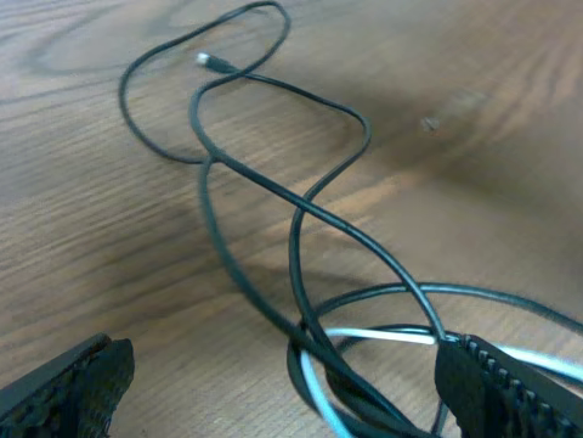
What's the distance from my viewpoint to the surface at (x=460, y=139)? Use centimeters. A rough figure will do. 34 centimeters
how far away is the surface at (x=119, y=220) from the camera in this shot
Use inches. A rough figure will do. 10 inches
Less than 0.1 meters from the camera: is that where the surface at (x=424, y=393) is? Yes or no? no
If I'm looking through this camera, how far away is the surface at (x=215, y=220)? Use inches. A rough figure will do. 11 inches
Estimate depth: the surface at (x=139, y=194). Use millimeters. 270 millimeters
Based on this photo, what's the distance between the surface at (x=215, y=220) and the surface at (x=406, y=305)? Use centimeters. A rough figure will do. 14 centimeters
